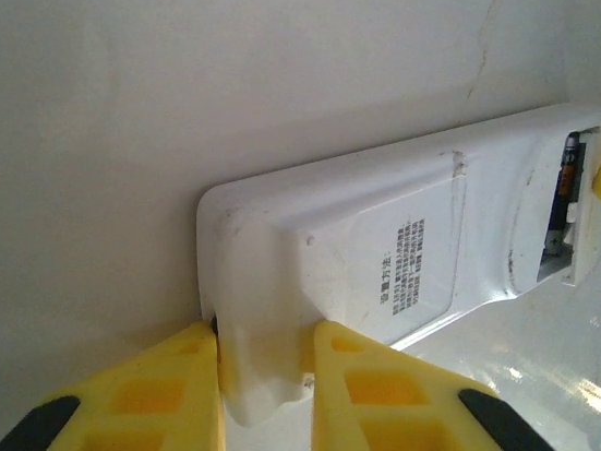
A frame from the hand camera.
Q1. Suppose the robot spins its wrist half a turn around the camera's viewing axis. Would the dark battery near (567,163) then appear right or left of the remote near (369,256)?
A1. Left.

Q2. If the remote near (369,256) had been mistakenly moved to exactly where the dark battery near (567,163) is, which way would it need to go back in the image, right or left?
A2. Left.

